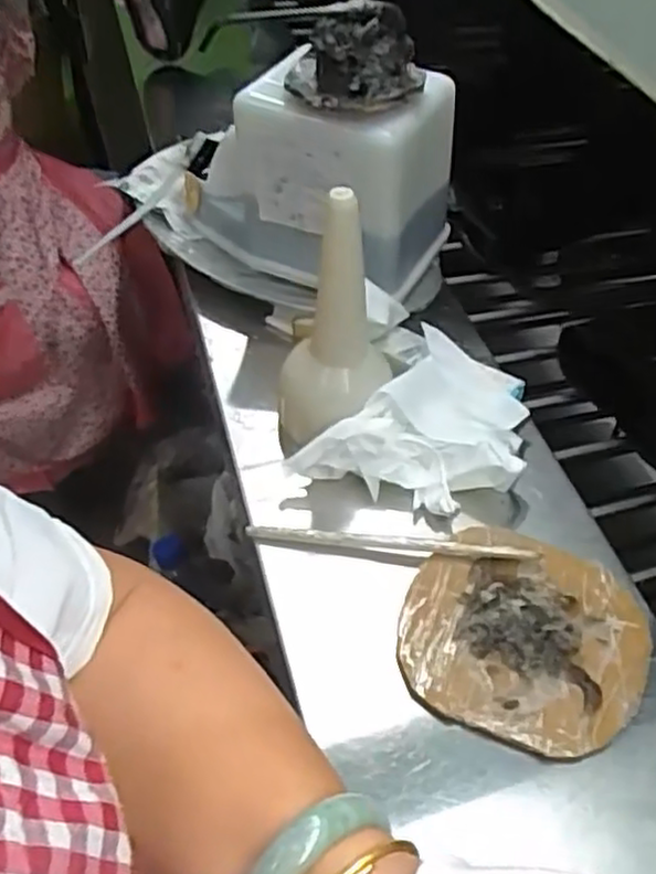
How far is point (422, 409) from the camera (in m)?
0.567
